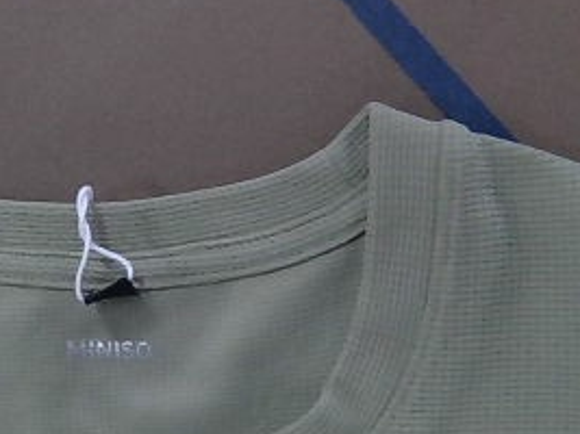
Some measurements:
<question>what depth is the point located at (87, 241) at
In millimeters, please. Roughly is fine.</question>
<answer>299</answer>
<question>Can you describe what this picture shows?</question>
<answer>It is a close-up of the neckline of a greyish-green garment with a fine textured fabric and a ribbed neckband. A white cord is looped at the back of the neck, just above some pale printed lettering. The garment rests on a brown surface crossed by a dark blue stripe.</answer>
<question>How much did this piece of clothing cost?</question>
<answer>Can't tell; no price is visible.</answer>
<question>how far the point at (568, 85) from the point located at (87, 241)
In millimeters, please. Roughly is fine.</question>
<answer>141</answer>
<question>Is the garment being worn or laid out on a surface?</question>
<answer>It is laid out on a brown surface, with nobody wearing it.</answer>
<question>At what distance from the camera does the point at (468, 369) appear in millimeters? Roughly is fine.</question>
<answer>287</answer>
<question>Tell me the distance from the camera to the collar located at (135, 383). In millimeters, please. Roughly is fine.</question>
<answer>294</answer>
